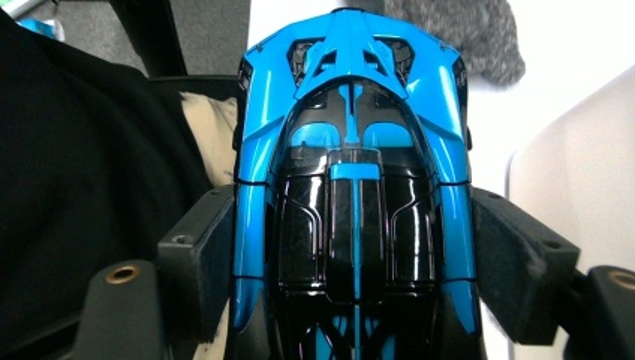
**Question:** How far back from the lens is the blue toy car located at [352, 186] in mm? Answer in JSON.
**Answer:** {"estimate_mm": 76}

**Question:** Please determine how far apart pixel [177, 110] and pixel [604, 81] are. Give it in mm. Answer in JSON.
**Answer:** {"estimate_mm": 400}

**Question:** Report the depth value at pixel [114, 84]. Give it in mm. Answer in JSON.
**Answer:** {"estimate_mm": 319}

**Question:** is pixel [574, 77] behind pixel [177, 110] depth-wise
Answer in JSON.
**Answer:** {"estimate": false}

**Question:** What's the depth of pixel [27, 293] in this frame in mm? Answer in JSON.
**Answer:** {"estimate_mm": 245}

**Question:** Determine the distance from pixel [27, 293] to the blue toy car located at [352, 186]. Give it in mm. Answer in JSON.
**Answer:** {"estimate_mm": 296}

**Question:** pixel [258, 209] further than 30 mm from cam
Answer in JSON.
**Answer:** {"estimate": true}

